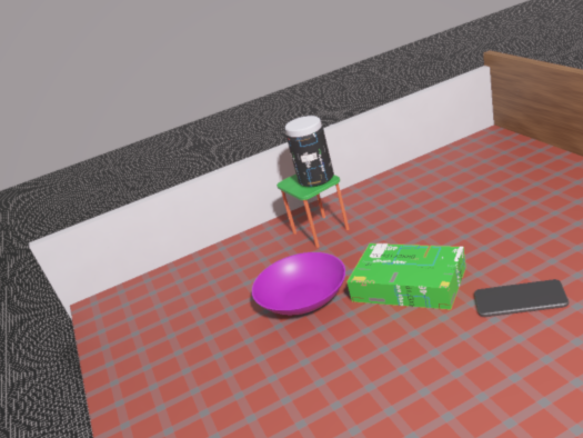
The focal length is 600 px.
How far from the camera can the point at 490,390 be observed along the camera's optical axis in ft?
2.66

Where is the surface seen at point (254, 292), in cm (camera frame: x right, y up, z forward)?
(-6.7, -13.6, 110.2)

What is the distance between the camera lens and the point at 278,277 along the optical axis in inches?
45.73

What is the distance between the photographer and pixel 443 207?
1276 millimetres

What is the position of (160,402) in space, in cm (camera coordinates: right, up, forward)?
(-21.0, -29.6, 97.0)

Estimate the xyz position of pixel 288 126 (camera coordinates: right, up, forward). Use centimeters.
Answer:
(-0.5, 18.1, 120.1)

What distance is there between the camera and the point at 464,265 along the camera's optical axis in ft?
3.48

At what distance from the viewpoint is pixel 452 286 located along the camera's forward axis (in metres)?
0.99

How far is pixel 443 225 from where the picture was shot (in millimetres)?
1215

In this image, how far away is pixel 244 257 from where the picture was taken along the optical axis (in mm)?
1304

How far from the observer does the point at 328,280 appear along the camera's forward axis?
1.13 meters

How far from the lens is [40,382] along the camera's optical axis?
2.57 m
